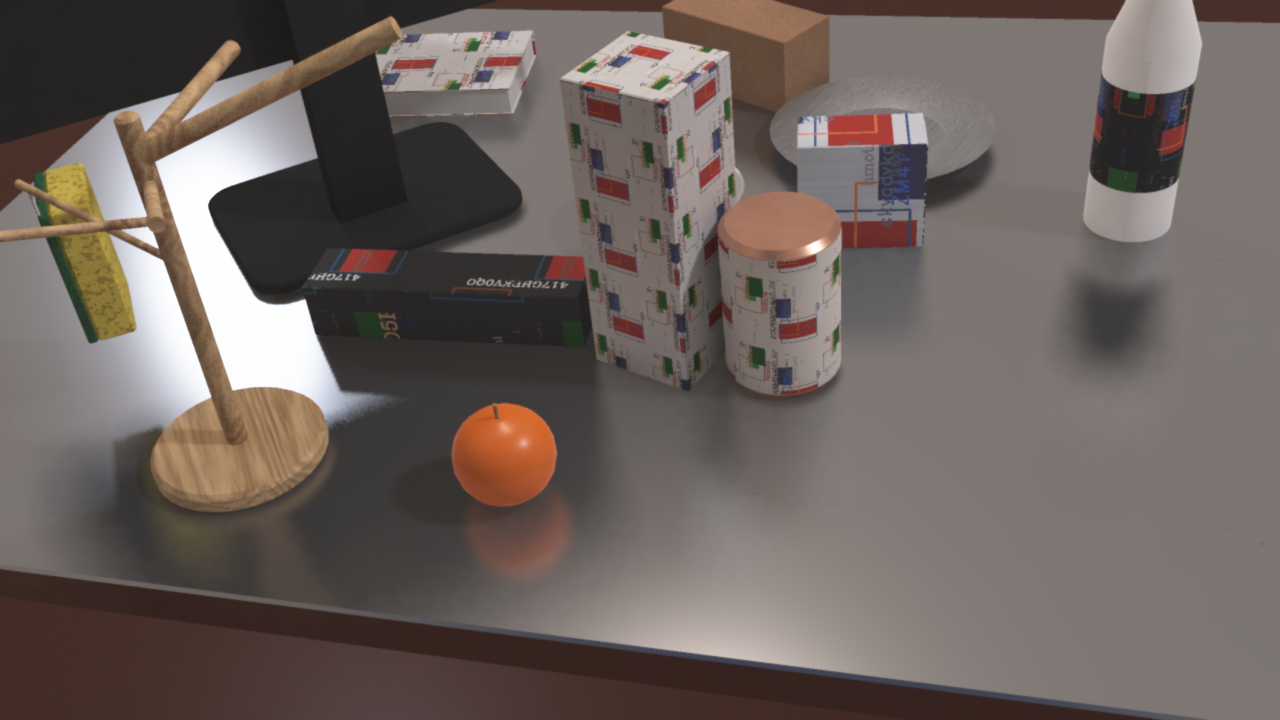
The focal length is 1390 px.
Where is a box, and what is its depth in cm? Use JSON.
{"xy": [653, 200], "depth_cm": 80.7}
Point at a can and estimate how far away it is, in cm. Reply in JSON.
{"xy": [781, 292], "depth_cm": 82.0}
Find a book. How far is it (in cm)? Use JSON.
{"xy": [456, 73], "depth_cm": 122.7}
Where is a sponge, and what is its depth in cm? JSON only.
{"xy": [86, 257], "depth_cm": 85.7}
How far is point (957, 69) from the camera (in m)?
1.204
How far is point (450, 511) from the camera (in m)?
0.816
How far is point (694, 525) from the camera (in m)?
0.790
